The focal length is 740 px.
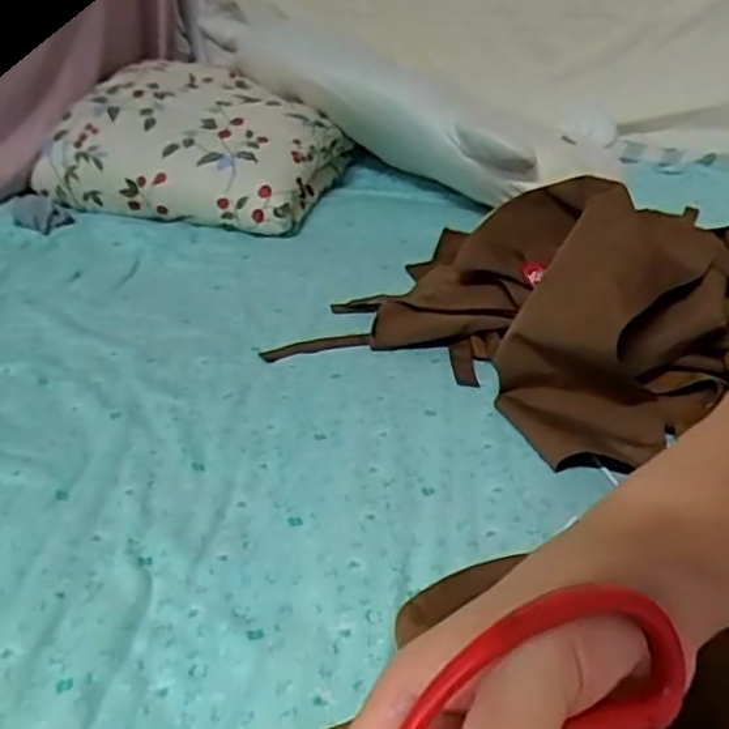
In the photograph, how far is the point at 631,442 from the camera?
27.44 inches

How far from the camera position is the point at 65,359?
33.85 inches

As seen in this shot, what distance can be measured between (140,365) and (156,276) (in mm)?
310

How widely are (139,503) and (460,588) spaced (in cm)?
29.2

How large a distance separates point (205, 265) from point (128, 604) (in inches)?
26.72

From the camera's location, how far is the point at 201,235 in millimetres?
1246

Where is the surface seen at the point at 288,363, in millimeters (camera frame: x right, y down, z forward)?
(-87, -1, 848)

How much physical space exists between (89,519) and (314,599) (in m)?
0.208

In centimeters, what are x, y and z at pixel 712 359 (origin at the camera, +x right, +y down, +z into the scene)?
(35.1, -0.5, 74.6)

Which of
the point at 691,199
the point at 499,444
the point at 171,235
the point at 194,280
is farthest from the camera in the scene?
the point at 691,199

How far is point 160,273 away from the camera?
1.128 m

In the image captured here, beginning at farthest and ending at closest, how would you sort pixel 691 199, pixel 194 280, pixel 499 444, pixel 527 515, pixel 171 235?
pixel 691 199 → pixel 171 235 → pixel 194 280 → pixel 499 444 → pixel 527 515

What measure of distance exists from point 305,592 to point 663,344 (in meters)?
0.437

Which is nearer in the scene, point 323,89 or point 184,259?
point 184,259

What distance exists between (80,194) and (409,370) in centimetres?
82.1

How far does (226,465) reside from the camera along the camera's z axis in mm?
677

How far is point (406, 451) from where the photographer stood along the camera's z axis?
69.5 centimetres

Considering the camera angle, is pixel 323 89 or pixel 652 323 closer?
pixel 652 323

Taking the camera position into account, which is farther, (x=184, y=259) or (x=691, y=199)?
(x=691, y=199)

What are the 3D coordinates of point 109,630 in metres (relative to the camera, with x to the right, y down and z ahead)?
(-0.177, 0.185, 0.515)

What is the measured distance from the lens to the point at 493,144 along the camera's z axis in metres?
1.105

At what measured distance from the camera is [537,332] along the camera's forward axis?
70.3 centimetres

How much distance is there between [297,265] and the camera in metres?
1.107
